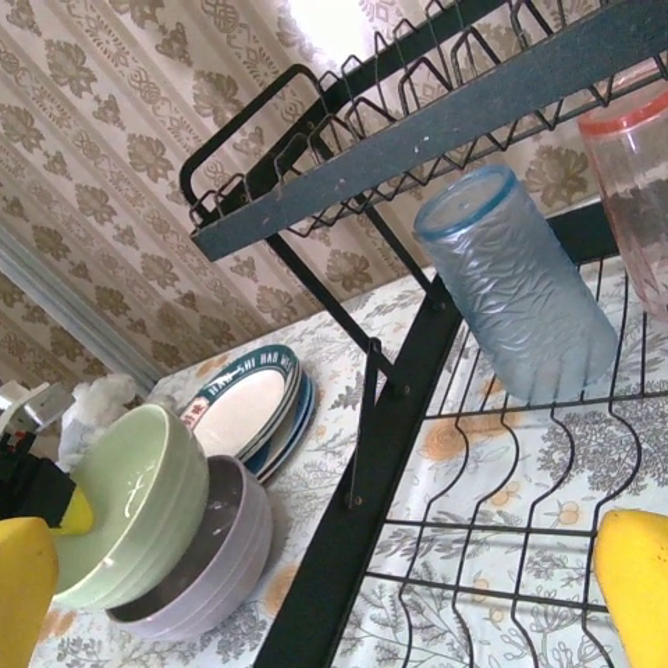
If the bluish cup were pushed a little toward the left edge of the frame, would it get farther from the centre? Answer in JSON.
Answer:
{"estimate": "no"}
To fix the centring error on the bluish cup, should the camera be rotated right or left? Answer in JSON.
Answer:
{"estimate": "right"}
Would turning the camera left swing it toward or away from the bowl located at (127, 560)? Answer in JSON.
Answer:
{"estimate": "toward"}
